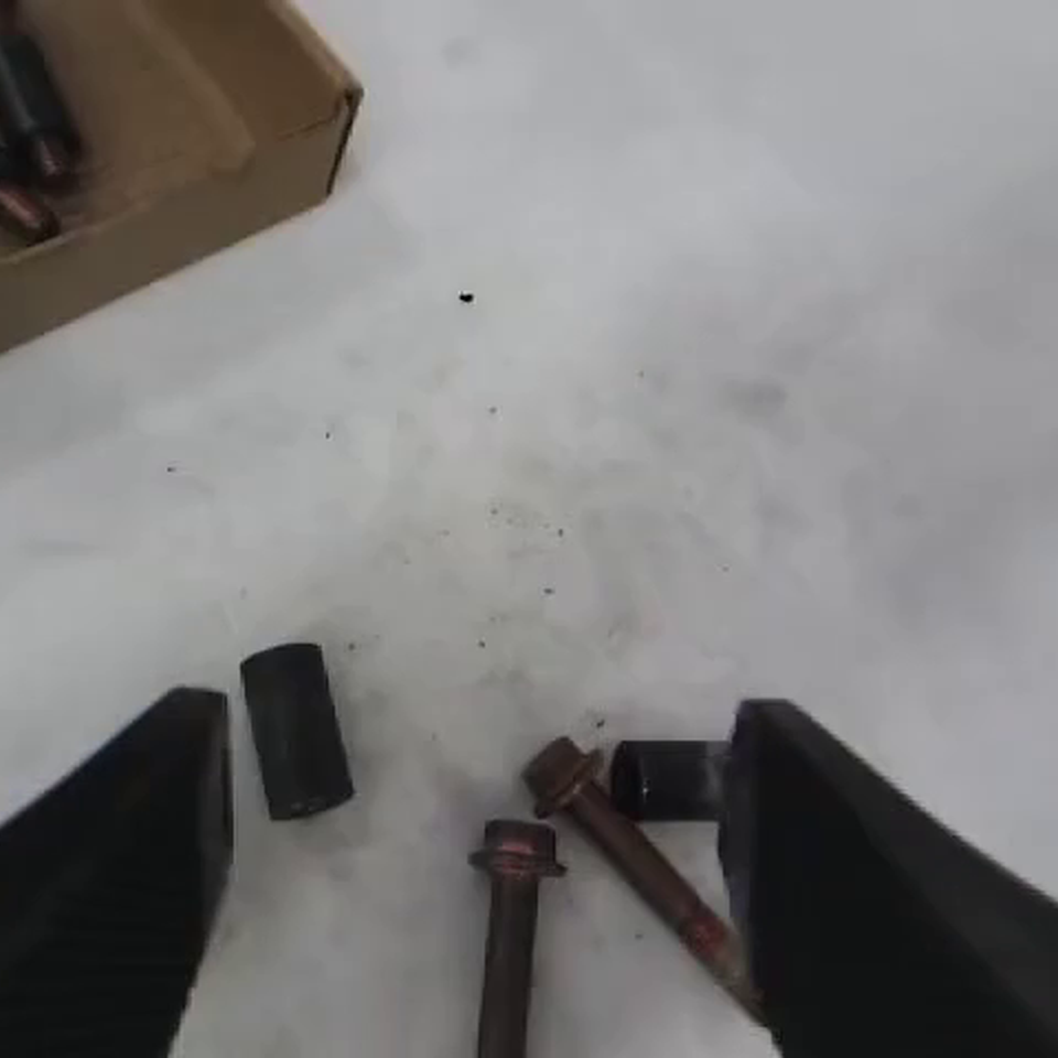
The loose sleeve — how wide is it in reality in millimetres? 18 mm
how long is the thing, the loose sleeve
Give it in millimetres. 35 mm
